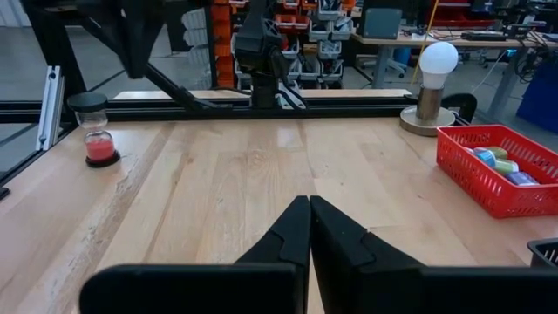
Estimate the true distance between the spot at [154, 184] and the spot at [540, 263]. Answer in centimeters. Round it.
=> approximately 42 centimeters
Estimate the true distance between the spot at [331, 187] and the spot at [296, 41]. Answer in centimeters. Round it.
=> approximately 191 centimeters
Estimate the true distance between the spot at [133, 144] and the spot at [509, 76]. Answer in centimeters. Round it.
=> approximately 303 centimeters
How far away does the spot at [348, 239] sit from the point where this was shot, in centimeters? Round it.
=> approximately 7 centimeters
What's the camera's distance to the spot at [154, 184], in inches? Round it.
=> approximately 15 inches
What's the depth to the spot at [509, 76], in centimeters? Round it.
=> approximately 241 centimeters
